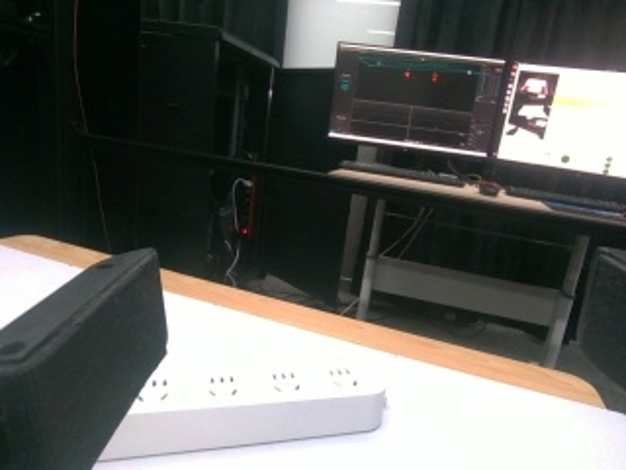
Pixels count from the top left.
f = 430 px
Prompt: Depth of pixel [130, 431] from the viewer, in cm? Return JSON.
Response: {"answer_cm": 25.0}

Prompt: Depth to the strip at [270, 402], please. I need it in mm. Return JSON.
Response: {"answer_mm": 273}

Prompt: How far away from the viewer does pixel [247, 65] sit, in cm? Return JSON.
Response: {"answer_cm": 210.5}

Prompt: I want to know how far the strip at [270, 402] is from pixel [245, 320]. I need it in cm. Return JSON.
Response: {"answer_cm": 18.4}

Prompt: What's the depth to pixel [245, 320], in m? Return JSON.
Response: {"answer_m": 0.451}

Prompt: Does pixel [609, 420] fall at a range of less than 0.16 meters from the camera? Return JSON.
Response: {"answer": false}

